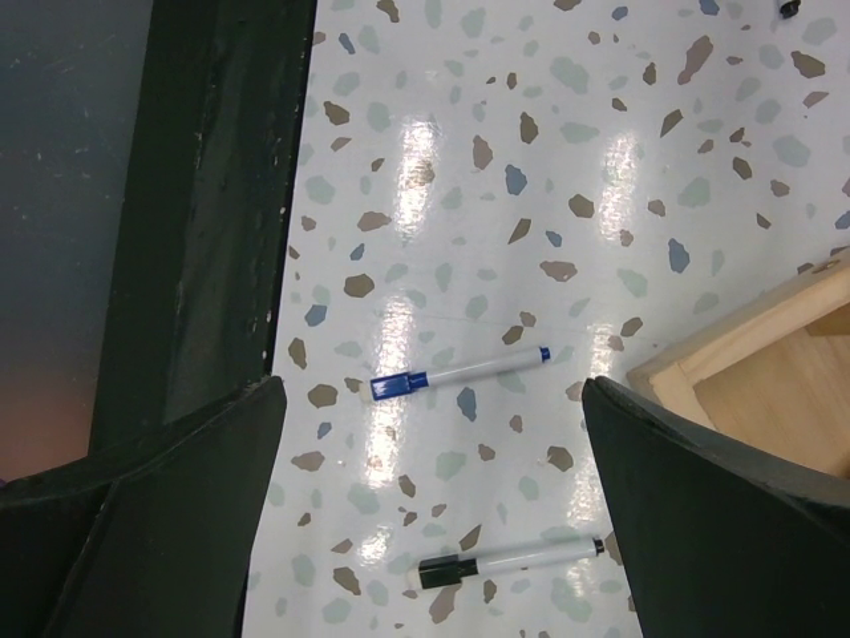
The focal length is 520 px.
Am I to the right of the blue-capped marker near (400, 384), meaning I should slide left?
Yes
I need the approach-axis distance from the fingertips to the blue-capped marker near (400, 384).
Approx. 0.087 m
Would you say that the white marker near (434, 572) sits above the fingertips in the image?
No
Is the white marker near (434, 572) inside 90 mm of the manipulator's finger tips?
No
